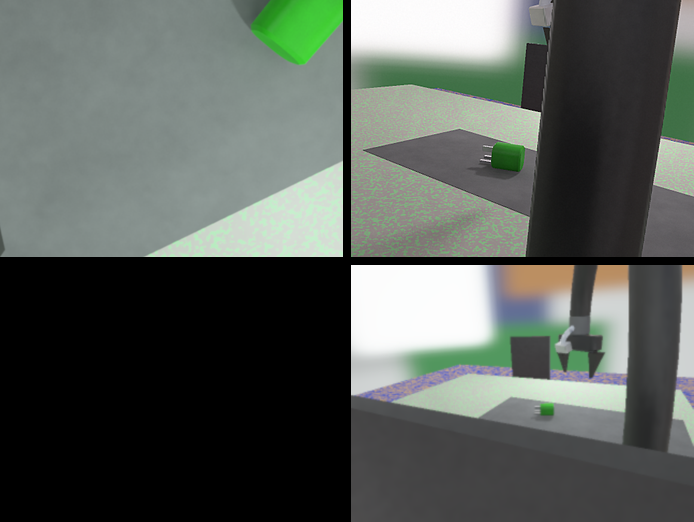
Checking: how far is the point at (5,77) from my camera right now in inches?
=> The depth of the point at (5,77) is 8.5 inches.
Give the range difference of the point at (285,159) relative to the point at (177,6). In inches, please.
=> The depth of the point at (285,159) minus the depth of the point at (177,6) comes out to 1.4 inches.
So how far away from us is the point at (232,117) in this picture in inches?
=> The point at (232,117) has a depth from the camera of 8.9 inches.
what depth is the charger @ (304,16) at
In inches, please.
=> From the lens, the charger @ (304,16) is about 6.7 inches away.
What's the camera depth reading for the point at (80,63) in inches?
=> Relative to the camera, the point at (80,63) sits at a depth of 8.4 inches.
